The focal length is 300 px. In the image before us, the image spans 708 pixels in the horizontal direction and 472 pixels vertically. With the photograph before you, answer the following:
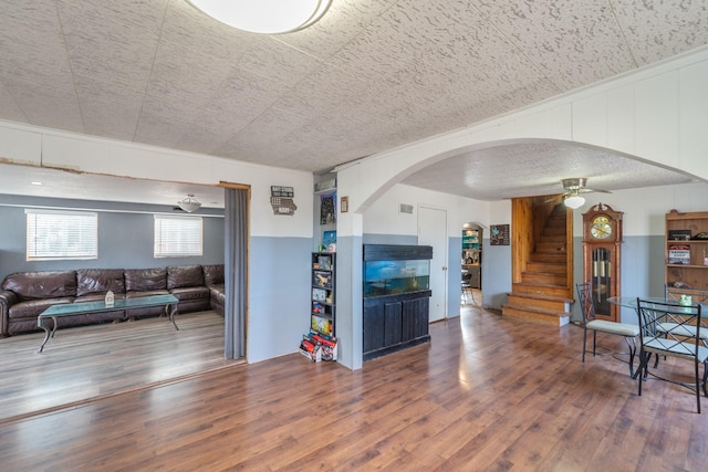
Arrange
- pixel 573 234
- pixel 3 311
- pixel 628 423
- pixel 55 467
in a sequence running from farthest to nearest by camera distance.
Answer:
pixel 573 234, pixel 3 311, pixel 628 423, pixel 55 467

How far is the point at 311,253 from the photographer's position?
4211 mm

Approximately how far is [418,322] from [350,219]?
198 centimetres

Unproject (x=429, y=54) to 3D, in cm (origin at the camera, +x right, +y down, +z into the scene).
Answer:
(39, -94, 156)

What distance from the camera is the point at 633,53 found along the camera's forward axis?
1.49 m

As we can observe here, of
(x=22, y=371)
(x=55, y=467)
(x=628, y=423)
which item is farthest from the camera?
(x=22, y=371)

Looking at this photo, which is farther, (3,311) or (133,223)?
(133,223)

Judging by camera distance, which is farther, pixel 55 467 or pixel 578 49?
pixel 55 467

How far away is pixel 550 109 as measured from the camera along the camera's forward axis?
2010 mm

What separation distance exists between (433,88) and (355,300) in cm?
242

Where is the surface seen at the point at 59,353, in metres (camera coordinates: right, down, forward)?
(-3.87, 1.54, 3.96)

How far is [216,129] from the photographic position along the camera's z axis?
263 cm

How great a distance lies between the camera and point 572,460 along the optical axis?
2.08m

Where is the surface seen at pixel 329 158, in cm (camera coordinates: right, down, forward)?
(-29, -90, 349)

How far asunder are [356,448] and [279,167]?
3.15 meters

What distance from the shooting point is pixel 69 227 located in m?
5.90

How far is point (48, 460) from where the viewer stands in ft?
6.72

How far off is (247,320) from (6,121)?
2.83 m

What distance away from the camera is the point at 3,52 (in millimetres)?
1556

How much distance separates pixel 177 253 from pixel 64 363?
3607 millimetres

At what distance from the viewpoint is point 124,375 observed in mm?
3326

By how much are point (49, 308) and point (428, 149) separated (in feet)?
18.6
